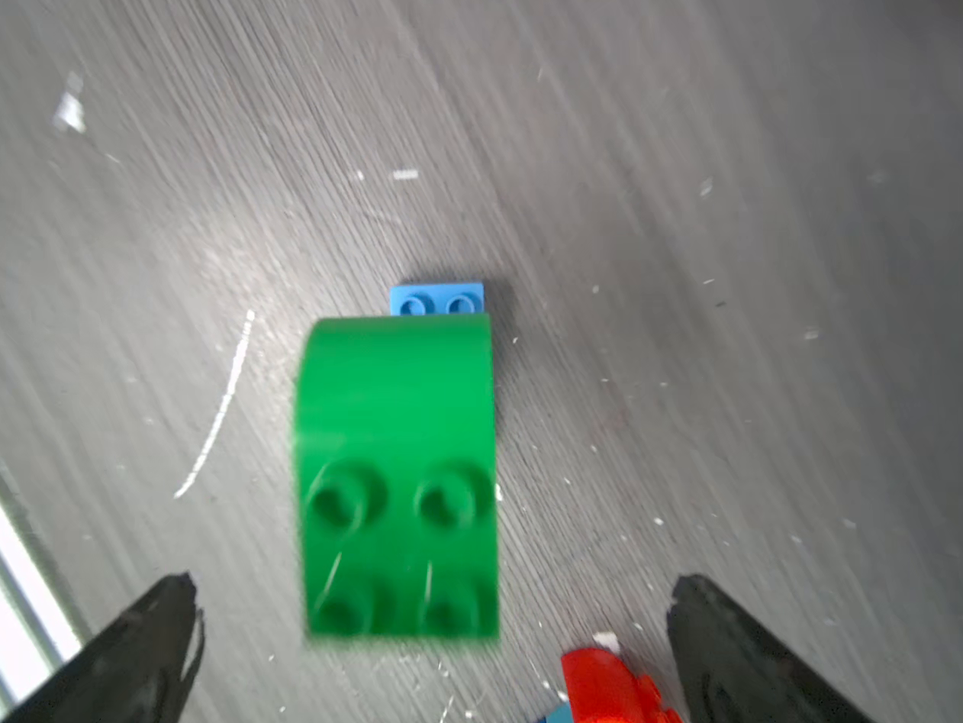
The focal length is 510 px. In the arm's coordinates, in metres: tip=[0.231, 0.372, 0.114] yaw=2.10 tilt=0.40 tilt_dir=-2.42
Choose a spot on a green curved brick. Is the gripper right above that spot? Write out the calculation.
Green curved brick: pixel (396, 390)
Where the gripper would land: (467, 433)
Gap right in the image ~ -0.007 m
Gap up in the image ~ 0.040 m
Image right, in the arm's axes = (cos(yaw), sin(yaw)) = (cos(2.10), sin(2.10)) = (-0.505, 0.863)
Image up, in the arm's axes = (-sin(yaw), cos(yaw)) = (-0.863, -0.505)
Move = gap right * image right + gap up * image up = -0.007 * (-0.505, 0.863) + 0.040 * (-0.863, -0.505) = (-0.031, -0.026) m
Target = tip + move = (0.231, 0.372) + (-0.031, -0.026) = (0.200, 0.346) m
Distance to move = sqrt((-0.031)**2 + (-0.026)**2) = 0.040 m
Lined up (within 0.02 m)? 0.040 >= 0.02, so no
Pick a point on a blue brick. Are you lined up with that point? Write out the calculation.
Blue brick: pixel (411, 298)
Where the gripper would land: (467, 433)
Gap right in the image ~ -0.018 m
Gap up in the image ~ 0.048 m
Image right, in the arm's axes = (cos(yaw), sin(yaw)) = (cos(2.10), sin(2.10)) = (-0.505, 0.863)
Image up, in the arm's axes = (-sin(yaw), cos(yaw)) = (-0.863, -0.505)
Move = gap right * image right + gap up * image up = -0.018 * (-0.505, 0.863) + 0.048 * (-0.863, -0.505) = (-0.032, -0.040) m
Target = tip + move = (0.231, 0.372) + (-0.032, -0.040) = (0.199, 0.332) m
Distance to move = sqrt((-0.032)**2 + (-0.040)**2) = 0.051 m
Lined up (within 0.02 m)? 0.051 >= 0.02, so no
